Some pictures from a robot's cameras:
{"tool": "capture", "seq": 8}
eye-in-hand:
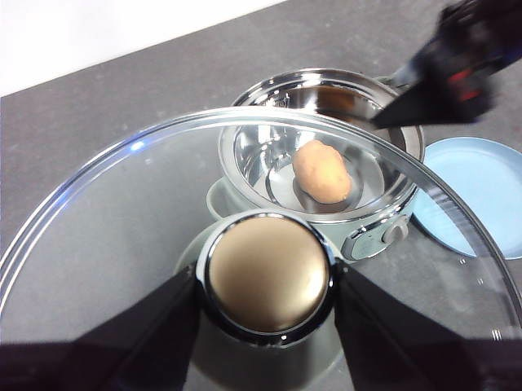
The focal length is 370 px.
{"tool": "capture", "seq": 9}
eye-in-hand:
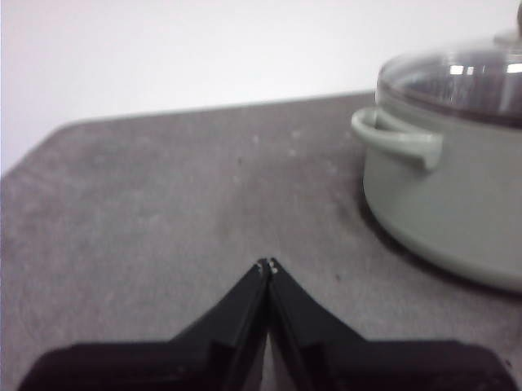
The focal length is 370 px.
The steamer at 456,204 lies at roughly 24.8 cm from the camera.
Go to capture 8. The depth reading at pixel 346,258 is 42.2 cm.
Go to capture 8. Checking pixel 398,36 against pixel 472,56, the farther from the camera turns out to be pixel 398,36.
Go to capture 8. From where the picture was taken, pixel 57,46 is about 70.3 cm away.
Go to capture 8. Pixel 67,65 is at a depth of 73.8 cm.
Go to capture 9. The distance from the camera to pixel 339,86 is 78.9 cm.
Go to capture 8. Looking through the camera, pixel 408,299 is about 45.9 cm away.
